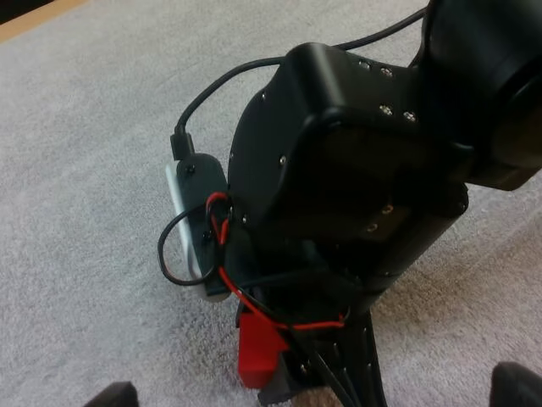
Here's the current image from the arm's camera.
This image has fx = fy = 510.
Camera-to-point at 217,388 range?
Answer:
About 35.6 centimeters
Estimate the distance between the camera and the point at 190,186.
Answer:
About 27.5 centimeters
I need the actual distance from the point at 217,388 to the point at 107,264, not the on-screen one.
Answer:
About 14.2 centimeters
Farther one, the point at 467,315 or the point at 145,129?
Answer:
The point at 145,129
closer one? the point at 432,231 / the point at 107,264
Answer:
The point at 432,231
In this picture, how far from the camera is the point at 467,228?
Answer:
About 38.0 centimeters
